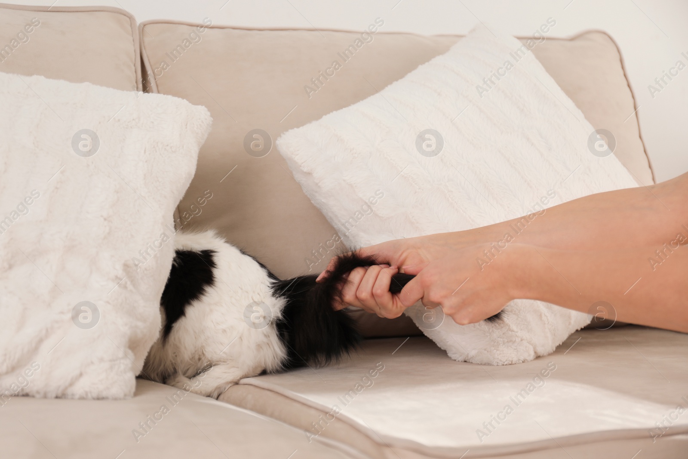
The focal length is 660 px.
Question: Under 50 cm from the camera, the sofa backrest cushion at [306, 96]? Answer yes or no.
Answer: No

